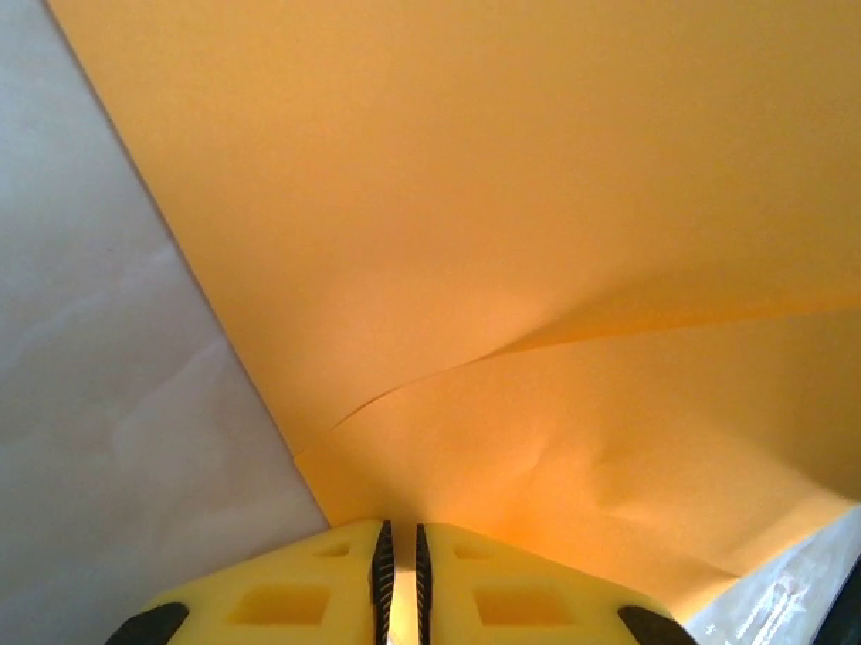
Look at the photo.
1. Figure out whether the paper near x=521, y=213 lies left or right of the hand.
Pretty sure it's right.
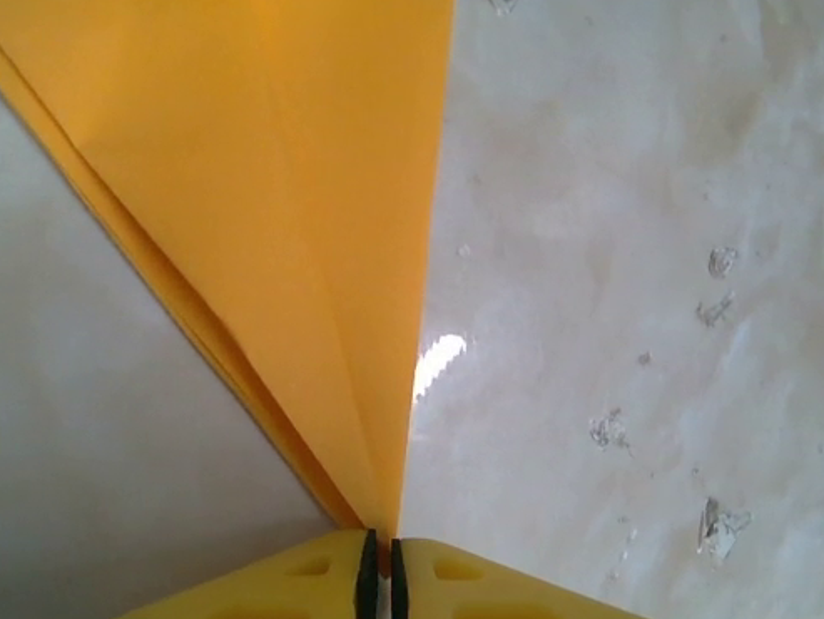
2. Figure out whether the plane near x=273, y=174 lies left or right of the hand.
Pretty sure it's left.
